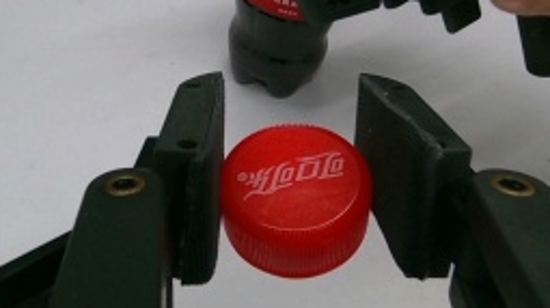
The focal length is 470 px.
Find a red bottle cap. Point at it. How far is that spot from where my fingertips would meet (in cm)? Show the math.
Where the fingertips would meet: at (300, 118), depth ≈ 11.2 cm
Red bottle cap: at (296, 199), depth ≈ 8.4 cm
Forward = object depth − fingertip depth = 8.4 − 11.2 = -2.8 cm
Right of the fingertips ≈ -0.3 cm
Down from the fingertips ≈ 1.4 cm
Distance = √(forward² + right² + down²) = √((-2.8)² + (-0.3)² + 1.4²) = 3.1 cm
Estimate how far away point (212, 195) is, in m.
0.081
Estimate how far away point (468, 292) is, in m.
0.072
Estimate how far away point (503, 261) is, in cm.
6.0
